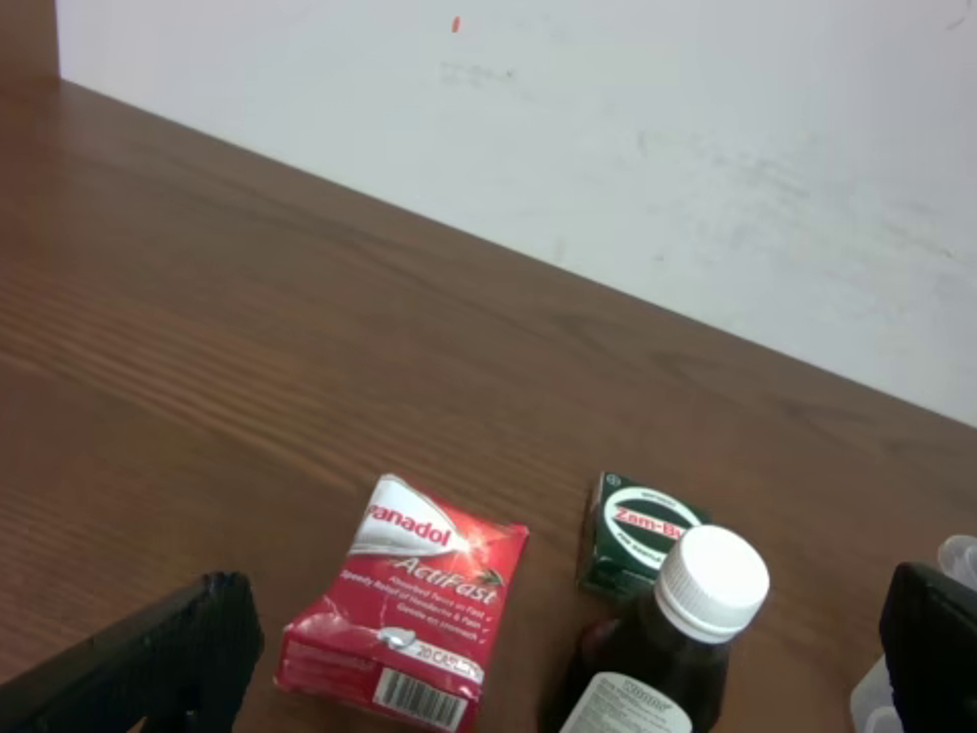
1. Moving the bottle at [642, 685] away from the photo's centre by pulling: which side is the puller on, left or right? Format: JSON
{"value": "right"}
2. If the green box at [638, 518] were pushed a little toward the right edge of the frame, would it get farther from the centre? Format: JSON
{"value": "yes"}
